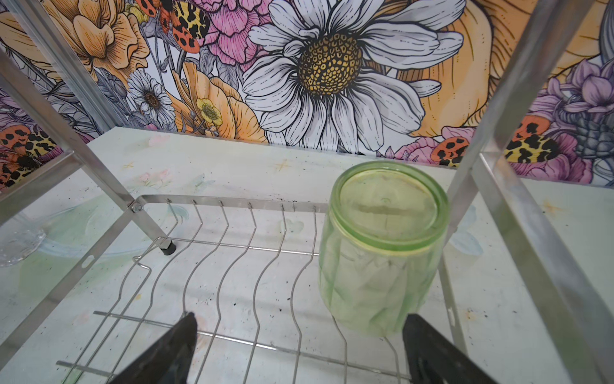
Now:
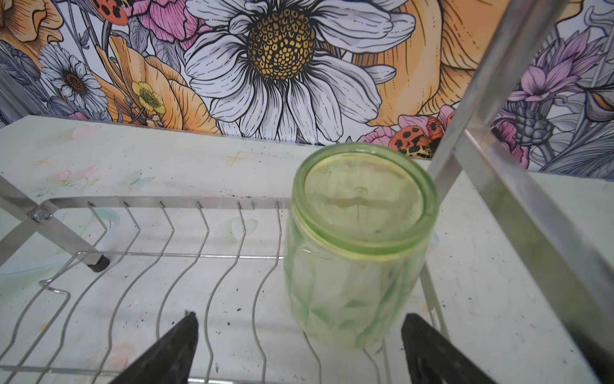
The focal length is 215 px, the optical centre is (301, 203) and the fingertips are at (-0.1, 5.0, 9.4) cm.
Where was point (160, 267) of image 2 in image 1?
[217, 255]
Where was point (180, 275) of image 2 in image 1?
[232, 262]
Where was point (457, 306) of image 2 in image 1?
[499, 317]
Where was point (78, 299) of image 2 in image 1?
[158, 276]
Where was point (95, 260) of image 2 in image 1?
[166, 245]
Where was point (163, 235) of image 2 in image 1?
[220, 229]
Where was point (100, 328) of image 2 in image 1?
[178, 303]
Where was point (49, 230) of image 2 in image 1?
[139, 219]
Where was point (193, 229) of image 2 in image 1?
[244, 225]
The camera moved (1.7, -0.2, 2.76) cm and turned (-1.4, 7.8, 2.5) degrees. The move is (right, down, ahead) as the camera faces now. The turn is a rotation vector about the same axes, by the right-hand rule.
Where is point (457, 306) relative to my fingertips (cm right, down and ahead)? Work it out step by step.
In image 1: (499, 317)
Lens distortion: small, but non-square pixels can throw off triangulation
Estimated depth ≈ 19.7 cm
Right of the camera ≈ 14.3 cm
Down from the camera ≈ 8.8 cm
Offset = (right, down, depth) - fingertips = (14.3, 8.8, 19.7) - (-0.1, 5.0, 9.4) = (14.4, 3.8, 10.3) cm
Would closing now pinch that exact spot? no
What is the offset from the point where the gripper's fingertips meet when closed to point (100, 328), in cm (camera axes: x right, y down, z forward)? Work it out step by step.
In image 1: (178, 303)
Lens distortion: small
Corrected for the turn = (178, 303) rotated by (1.4, -7.8, -2.5) degrees = (142, 312)
Disparity in x = 142 - 100 = 42 px
Pixels from centre = 142 - 301 = -159 px
Depth = (focal length * move right - pixels from centre * move ahead) / disparity = (215 * 1.7 - (-159) * 2.76) / 42 = (365.5 - (-438.84)) / 42 = 804.34 / 42 = 19.2 cm
Right of the camera ≈ -17.9 cm
Down from the camera ≈ 10.4 cm
Offset = (right, down, depth) - fingertips = (-17.9, 10.4, 19.2) - (-0.1, 5.0, 9.4) = (-17.8, 5.4, 9.8) cm
Would closing now pinch that exact spot? no
